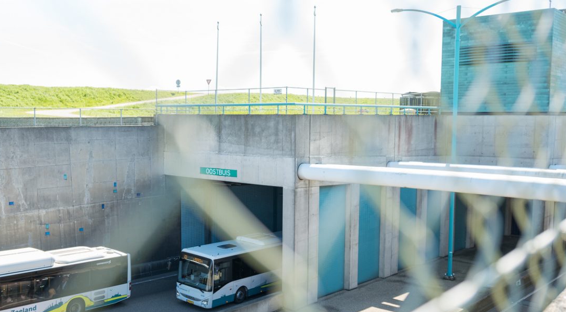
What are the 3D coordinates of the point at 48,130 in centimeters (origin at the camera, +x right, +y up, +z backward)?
(-730, 79, -1727)

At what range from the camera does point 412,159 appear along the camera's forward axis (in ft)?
65.6

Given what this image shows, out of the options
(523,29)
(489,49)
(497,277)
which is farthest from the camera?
(489,49)

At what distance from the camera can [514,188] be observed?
11.6m

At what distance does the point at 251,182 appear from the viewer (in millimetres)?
17208

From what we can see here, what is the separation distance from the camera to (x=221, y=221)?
840 inches

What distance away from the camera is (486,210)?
2225cm

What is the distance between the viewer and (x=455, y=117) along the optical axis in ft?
57.8

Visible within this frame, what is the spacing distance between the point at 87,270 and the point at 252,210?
333 inches

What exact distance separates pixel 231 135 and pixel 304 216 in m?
3.69

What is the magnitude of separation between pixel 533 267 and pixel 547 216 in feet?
75.0

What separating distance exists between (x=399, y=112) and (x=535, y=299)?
915 inches

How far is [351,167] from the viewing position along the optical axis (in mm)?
15892

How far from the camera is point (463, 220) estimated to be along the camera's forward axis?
24159 millimetres

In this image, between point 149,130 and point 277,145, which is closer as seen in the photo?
point 277,145

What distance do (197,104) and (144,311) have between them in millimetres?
7385

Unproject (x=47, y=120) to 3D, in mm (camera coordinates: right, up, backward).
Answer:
(-9923, 1482, -23379)

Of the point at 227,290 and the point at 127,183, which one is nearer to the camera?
the point at 227,290

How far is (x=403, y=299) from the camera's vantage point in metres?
17.1

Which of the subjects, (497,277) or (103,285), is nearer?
(497,277)

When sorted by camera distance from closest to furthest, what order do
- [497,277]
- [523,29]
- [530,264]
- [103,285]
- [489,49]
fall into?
[497,277], [530,264], [523,29], [103,285], [489,49]

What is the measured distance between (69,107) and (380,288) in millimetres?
29966

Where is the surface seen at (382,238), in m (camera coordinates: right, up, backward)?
(3.35, -2.80, -19.49)
